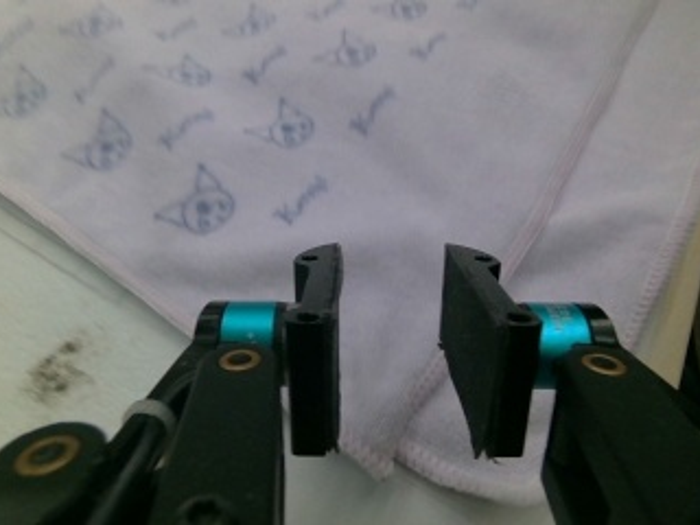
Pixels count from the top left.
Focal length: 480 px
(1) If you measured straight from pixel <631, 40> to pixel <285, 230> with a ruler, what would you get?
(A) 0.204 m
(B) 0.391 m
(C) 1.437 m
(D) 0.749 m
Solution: (A) 0.204 m
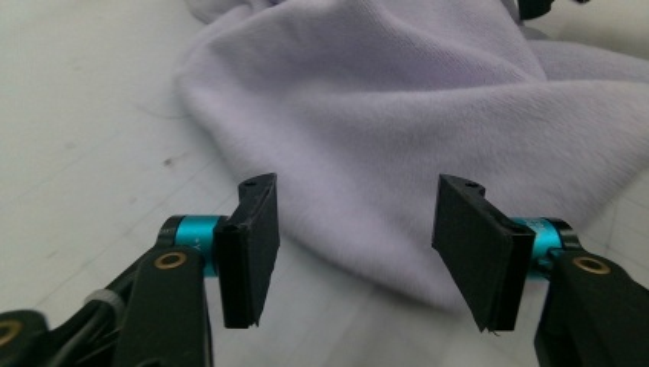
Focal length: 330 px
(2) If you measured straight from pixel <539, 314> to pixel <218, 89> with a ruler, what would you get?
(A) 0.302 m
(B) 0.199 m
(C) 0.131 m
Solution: (B) 0.199 m
